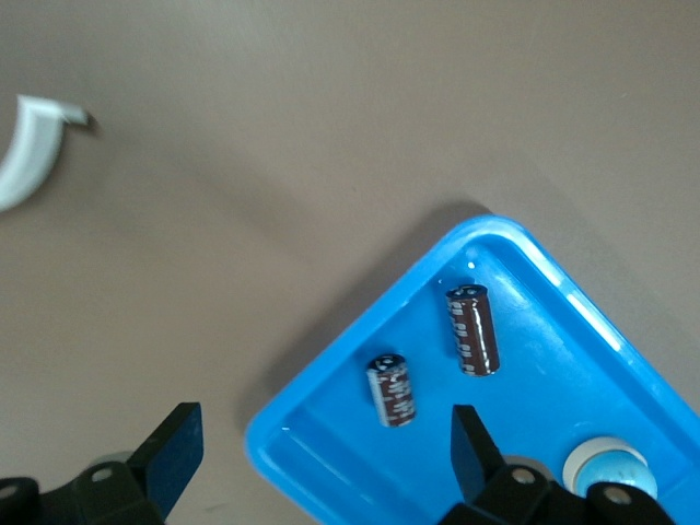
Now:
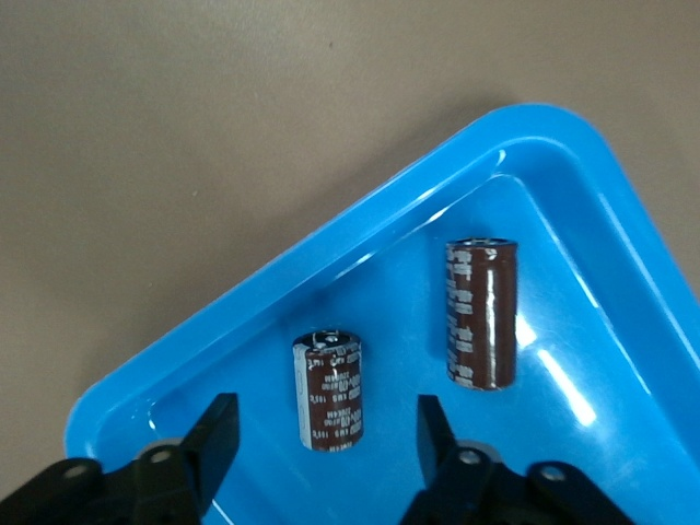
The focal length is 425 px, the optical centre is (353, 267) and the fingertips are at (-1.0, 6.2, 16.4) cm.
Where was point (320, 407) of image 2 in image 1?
[389, 403]
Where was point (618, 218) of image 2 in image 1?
[541, 270]
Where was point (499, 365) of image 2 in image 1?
[489, 360]
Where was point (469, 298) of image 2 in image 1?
[464, 327]
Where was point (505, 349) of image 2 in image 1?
[491, 350]
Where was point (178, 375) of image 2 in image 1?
[303, 400]
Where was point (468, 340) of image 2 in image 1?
[468, 350]
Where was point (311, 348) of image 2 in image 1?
[378, 371]
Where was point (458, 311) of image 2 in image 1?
[459, 334]
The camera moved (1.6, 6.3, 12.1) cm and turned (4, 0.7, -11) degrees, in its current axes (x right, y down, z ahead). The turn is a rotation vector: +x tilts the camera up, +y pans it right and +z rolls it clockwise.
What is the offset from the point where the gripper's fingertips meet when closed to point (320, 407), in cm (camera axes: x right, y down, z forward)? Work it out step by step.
Same point in image 1: (389, 403)
Lens distortion: small
With the camera's turn undone = (389, 403) rotated by (-4, -0.7, 11) degrees = (355, 440)
Parallax in x = 355 - 320 = 35 px
Pixels from centre = 355 - 353 = 2 px
Depth = (focal length * move right - pixels from centre * move ahead) / parallax = (425 * 1.6 - 2 * 12.1) / 35 = (680 - 24.2) / 35 = 655.8 / 35 = 18.7 cm
Right of the camera = (x - centre x) * depth / focal length = (320 - 353) * 18.7 / 425 = -1.5 cm
Down from the camera = (y - centre y) * depth / focal length = (407 - 267) * 18.7 / 425 = 6.2 cm
Offset = (right, down, depth) - fingertips = (-1.5, 6.2, 18.7) - (-1.0, 6.2, 16.4) = (-0.5, 0.0, 2.3) cm
If I closed now, would that point be between the fingertips? no
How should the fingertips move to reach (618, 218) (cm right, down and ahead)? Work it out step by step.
Same point in image 1: (541, 270)
Lens distortion: small
With the camera's turn undone = (541, 270) rotated by (-4, -0.7, 11) degrees = (529, 335)
Parallax in y = 335 - 218 = 117 px
Pixels from centre = 335 - 267 = 68 px
Depth = (focal length * move down - pixels from centre * move ahead) / parallax = (425 * 6.3 - 68 * 12.1) / 117 = (2677.5 - 822.8) / 117 = 1854.7 / 117 = 15.9 cm
Right of the camera = (x - centre x) * depth / focal length = (618 - 353) * 15.9 / 425 = 9.9 cm
Down from the camera = (y - centre y) * depth / focal length = (218 - 267) * 15.9 / 425 = -1.8 cm
Offset = (right, down, depth) - fingertips = (9.9, -1.8, 15.9) - (-1.0, 6.2, 16.4) = (10.9, -8.0, -0.5) cm
If I closed now, would that point be between the fingertips? no
